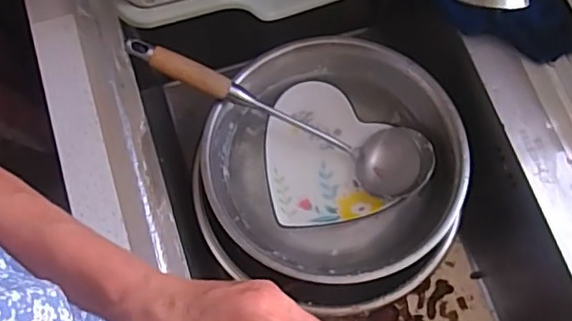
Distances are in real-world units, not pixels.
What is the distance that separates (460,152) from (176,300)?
0.42 m

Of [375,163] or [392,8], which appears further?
[392,8]

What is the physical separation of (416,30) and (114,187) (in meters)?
0.50

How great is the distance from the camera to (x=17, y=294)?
268 millimetres

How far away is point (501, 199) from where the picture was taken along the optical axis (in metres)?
0.86

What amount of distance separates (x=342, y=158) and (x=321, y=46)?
0.14 meters

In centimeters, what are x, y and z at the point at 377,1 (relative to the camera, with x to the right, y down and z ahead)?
(13.1, -22.9, 83.9)

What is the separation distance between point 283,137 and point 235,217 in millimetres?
122

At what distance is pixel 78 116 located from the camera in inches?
23.81

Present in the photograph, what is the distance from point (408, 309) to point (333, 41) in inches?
13.91

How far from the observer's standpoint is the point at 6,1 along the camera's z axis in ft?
2.52

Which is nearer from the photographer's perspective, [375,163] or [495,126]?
[375,163]

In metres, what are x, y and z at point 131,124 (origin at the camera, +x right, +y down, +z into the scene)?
(-0.160, -0.037, 0.605)

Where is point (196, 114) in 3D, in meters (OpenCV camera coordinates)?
(-0.123, -0.064, 0.804)

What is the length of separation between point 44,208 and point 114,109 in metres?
0.27

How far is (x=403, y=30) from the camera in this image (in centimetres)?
85.7

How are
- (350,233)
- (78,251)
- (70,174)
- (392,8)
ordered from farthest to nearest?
(392,8) → (350,233) → (70,174) → (78,251)

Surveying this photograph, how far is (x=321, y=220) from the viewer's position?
0.68m

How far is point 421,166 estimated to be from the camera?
2.214 feet

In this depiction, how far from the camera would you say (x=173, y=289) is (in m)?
0.33

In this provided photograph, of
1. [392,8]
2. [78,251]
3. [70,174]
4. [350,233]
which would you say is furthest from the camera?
[392,8]

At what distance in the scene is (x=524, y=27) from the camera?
633mm

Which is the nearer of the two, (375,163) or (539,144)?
(539,144)
